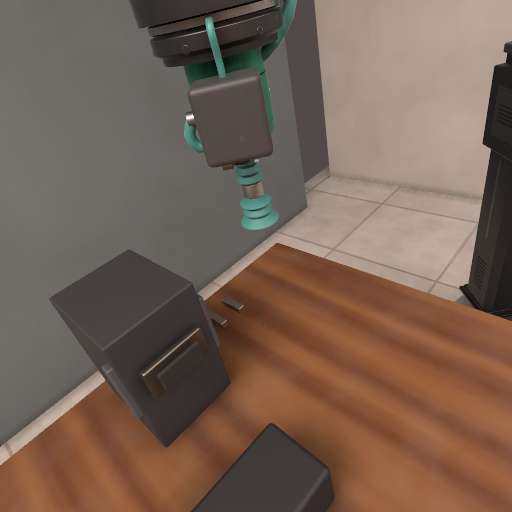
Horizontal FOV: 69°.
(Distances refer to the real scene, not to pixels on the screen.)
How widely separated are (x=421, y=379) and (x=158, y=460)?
237 millimetres

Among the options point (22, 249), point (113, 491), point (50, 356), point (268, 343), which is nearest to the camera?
point (113, 491)

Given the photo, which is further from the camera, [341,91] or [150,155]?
[341,91]

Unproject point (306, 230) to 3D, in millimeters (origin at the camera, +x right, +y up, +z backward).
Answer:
(279, 141, -2040)

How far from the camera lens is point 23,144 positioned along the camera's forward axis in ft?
3.611

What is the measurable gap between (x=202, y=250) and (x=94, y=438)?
1406 millimetres

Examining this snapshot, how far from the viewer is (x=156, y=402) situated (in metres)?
0.294

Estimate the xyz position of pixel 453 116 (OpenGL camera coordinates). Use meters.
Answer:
(0.970, 0.685, -1.814)

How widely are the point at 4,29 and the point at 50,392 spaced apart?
1188 millimetres

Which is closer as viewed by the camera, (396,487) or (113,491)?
(396,487)

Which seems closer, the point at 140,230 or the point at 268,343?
the point at 268,343

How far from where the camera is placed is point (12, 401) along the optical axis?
4.226 ft

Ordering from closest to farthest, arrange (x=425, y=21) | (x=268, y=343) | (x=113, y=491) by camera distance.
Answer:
(x=113, y=491)
(x=268, y=343)
(x=425, y=21)

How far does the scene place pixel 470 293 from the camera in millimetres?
1087

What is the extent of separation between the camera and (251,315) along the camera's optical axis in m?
0.431

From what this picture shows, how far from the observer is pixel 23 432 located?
133.2 cm

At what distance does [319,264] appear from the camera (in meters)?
0.482

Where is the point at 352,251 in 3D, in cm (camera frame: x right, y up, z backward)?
(47.1, 2.2, -180.5)

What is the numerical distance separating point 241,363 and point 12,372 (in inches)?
48.69

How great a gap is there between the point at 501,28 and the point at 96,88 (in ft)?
5.263

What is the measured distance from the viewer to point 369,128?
2152 mm

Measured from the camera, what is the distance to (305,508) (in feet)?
0.740

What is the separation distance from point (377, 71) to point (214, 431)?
208.6cm
